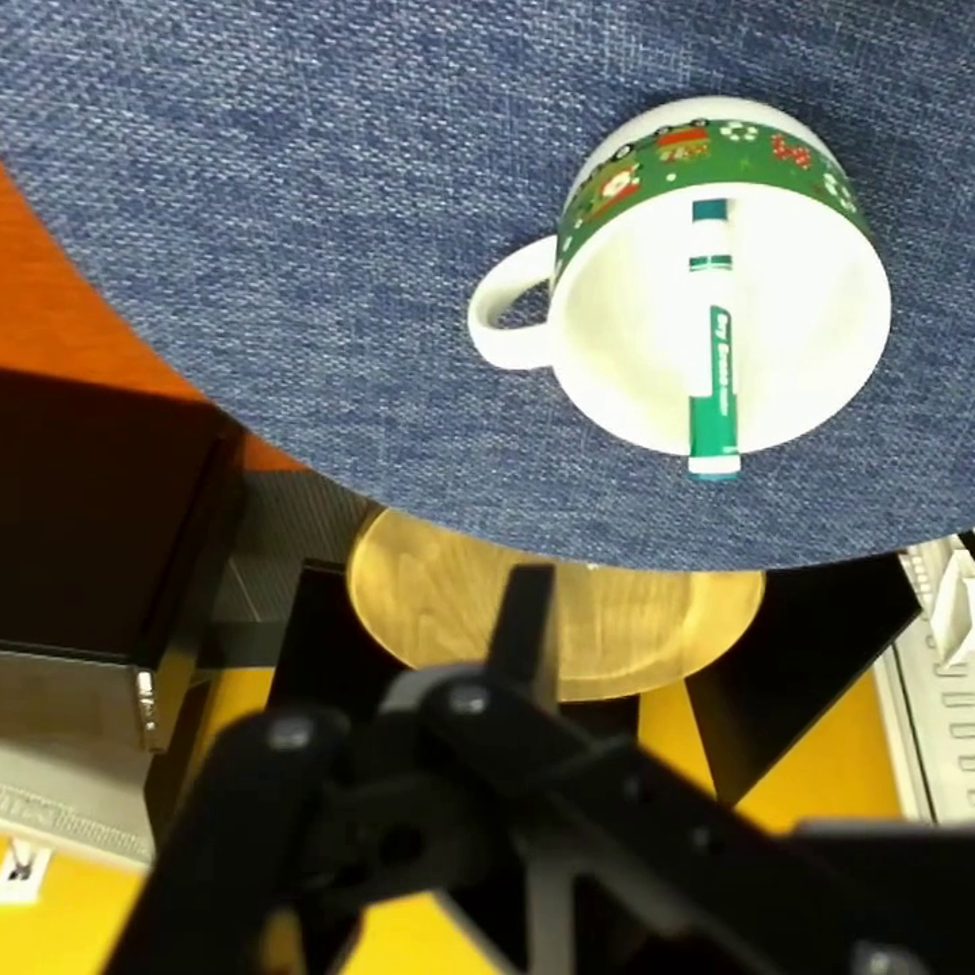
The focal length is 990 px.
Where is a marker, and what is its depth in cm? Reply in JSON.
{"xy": [715, 354], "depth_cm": 37.3}
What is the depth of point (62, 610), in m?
1.144
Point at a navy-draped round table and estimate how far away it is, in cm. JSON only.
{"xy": [302, 272], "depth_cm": 42.6}
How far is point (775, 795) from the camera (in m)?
1.637
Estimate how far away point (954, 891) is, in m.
0.088
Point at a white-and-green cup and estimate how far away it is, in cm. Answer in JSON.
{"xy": [844, 318], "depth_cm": 36.0}
